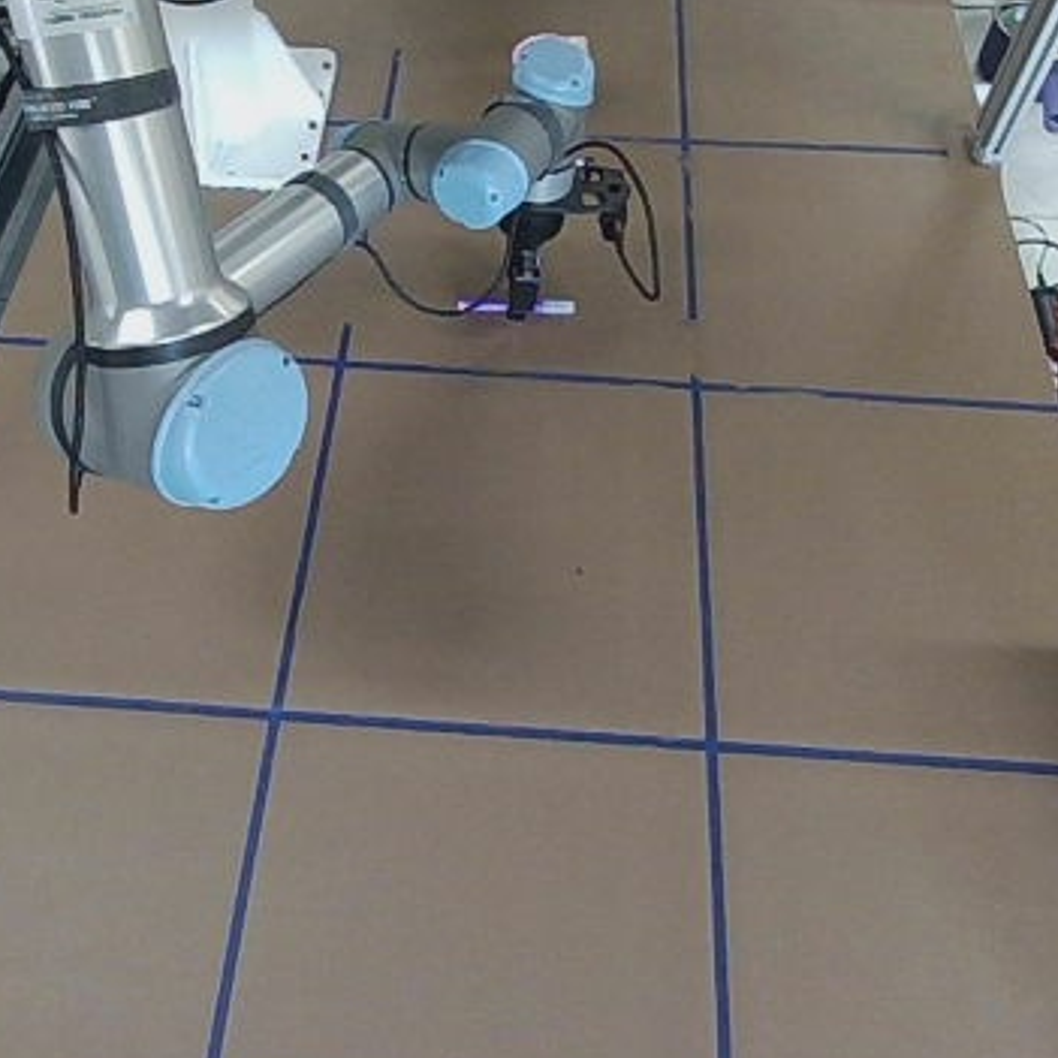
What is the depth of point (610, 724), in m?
1.016
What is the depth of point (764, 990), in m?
0.893
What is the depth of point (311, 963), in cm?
90.8
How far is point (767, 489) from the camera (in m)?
1.162
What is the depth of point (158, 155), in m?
0.675
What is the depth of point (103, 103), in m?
0.648
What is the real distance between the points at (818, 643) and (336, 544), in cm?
48.1
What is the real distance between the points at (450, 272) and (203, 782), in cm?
63.8
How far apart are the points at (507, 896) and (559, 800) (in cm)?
9.2
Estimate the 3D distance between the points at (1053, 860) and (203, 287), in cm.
84.5
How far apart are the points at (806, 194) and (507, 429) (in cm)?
52.8
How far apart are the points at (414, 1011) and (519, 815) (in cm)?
17.4
